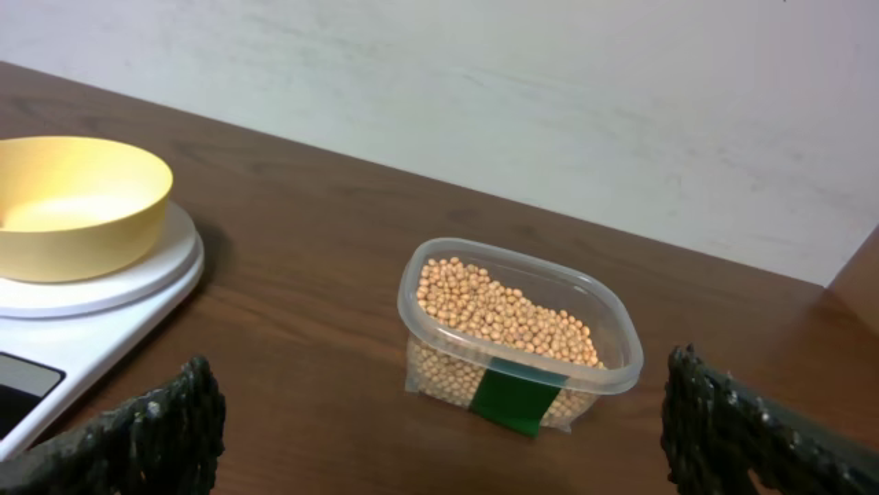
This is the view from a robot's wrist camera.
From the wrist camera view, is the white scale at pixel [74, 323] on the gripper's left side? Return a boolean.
true
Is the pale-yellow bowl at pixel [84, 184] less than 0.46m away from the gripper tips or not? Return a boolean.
true
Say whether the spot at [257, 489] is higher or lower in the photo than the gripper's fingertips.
lower
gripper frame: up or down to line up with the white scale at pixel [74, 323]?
down
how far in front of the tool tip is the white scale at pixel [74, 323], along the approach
0.143m
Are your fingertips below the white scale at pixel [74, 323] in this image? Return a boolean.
true
